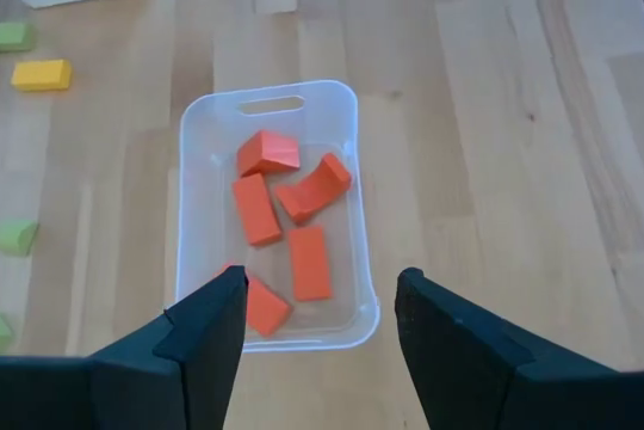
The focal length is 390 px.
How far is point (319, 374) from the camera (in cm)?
31.6
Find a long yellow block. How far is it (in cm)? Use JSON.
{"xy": [38, 75], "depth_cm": 43.4}
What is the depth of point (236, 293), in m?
0.09
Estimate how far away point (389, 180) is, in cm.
35.5
